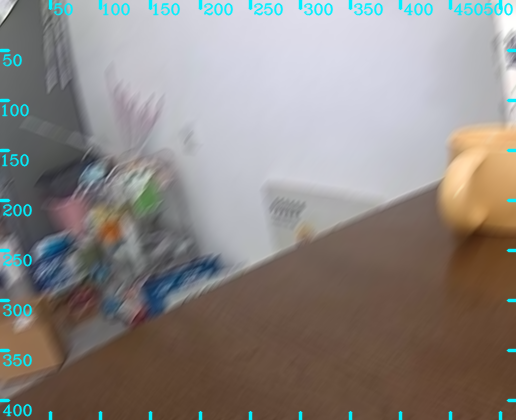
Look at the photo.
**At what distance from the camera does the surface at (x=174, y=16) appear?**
around 1479 millimetres

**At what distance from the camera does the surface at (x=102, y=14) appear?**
around 1967 millimetres

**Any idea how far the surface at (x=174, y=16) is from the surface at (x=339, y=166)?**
around 783 millimetres

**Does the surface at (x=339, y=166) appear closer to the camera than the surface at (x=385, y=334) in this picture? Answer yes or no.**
no

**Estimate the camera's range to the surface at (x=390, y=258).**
around 386 millimetres

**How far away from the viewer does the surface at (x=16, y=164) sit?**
around 2402 millimetres

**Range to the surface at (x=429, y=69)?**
around 816 millimetres

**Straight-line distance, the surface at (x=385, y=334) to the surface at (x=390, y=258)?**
around 111 millimetres

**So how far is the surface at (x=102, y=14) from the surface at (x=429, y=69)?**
around 1608 millimetres

